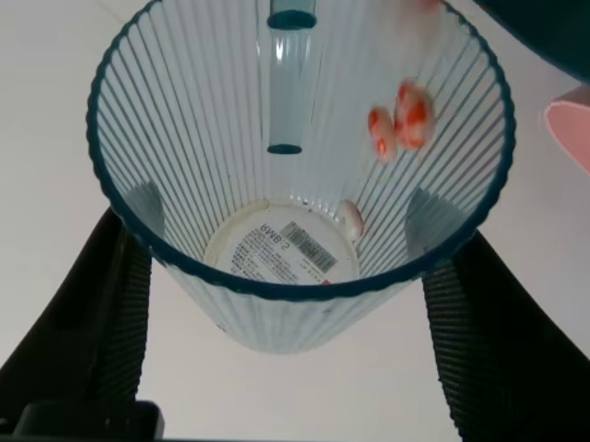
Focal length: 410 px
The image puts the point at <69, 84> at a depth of 38.9 cm.
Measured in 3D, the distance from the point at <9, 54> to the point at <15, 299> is 25.9 cm.
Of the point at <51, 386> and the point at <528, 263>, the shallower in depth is the point at <51, 386>.
